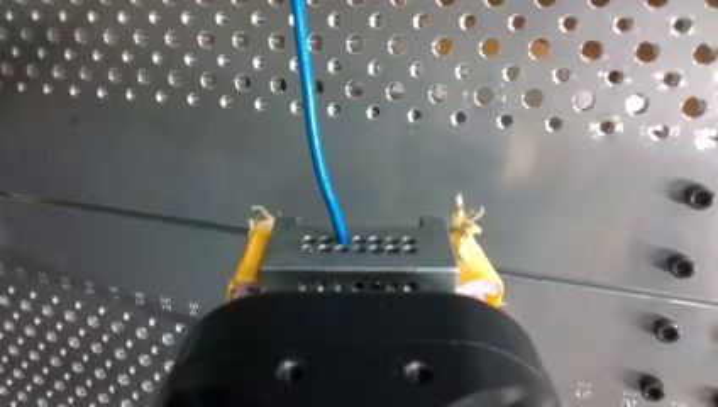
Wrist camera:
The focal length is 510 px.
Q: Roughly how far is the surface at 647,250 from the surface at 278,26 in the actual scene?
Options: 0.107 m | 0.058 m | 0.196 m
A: 0.196 m
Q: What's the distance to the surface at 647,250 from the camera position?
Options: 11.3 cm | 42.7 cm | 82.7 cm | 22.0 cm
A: 22.0 cm
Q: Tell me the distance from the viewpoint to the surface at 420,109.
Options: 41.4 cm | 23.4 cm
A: 23.4 cm
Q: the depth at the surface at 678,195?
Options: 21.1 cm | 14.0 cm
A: 21.1 cm
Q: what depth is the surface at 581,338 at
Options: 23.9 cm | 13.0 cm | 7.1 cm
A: 23.9 cm
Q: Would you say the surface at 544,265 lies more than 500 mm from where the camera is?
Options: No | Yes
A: No
